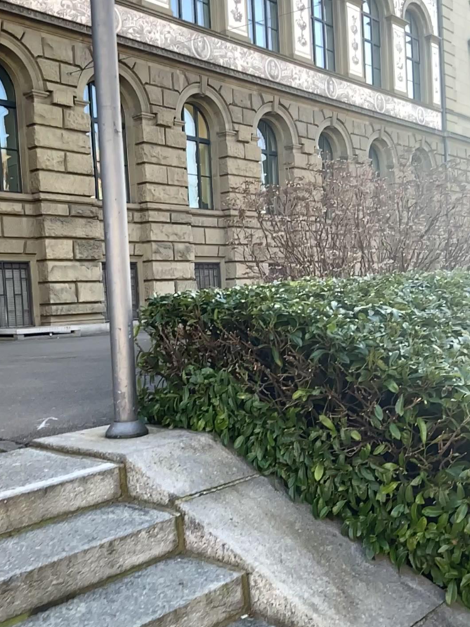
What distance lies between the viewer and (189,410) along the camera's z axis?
348cm

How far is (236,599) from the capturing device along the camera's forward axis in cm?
243

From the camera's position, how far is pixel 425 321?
3.26 metres

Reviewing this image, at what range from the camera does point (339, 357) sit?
2.96 metres

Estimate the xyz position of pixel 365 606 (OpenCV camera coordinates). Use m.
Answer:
(0.46, 1.02, 2.44)

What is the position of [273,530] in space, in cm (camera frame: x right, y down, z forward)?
(15, 84, 273)

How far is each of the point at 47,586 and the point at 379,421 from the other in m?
1.40

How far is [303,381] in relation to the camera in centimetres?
309

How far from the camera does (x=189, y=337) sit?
11.7 ft

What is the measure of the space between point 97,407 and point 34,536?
1.81 meters

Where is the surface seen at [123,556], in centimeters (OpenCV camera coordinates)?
(-40, 87, 248)

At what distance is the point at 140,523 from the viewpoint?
2.59m

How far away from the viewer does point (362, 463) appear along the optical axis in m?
2.84

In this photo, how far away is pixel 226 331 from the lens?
347 cm
